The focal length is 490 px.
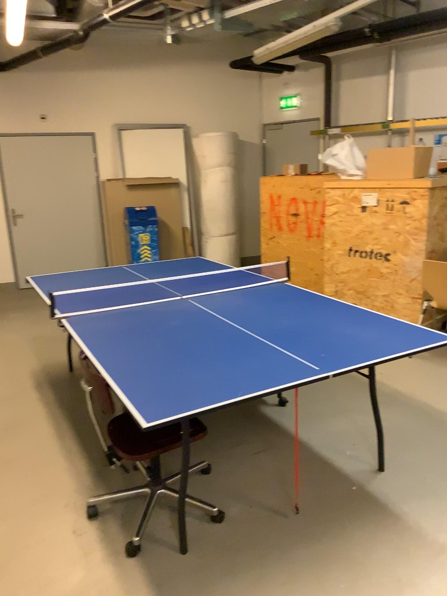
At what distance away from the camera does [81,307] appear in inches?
110

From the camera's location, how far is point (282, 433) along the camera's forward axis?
2.94 meters

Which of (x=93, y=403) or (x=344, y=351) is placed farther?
(x=93, y=403)

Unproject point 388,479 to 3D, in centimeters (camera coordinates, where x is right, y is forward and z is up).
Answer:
(83, 247, -94)

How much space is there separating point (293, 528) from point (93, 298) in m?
1.66

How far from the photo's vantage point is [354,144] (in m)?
4.43

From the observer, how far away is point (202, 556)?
2.01 metres

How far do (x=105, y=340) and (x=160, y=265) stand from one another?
1.77m

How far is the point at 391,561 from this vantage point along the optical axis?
1.97 meters

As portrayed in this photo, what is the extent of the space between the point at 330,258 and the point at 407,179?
105cm

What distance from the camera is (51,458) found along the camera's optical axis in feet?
9.02

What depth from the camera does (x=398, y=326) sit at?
8.22 feet

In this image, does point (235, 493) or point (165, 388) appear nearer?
point (165, 388)

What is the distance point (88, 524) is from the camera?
223 cm

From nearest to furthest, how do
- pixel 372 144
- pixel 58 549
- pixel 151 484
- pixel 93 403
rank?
1. pixel 58 549
2. pixel 151 484
3. pixel 93 403
4. pixel 372 144

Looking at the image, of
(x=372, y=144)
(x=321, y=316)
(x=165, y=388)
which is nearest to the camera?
(x=165, y=388)

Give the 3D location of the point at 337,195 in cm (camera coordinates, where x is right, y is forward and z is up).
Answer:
(107, 459, 89)

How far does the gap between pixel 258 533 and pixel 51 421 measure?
1629 millimetres

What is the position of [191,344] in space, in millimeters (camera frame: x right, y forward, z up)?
(-147, 2297, -247)

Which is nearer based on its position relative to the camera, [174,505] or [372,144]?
[174,505]

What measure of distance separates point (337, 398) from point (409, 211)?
1748 mm

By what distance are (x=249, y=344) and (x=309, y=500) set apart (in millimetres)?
788

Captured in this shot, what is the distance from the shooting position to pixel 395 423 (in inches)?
118
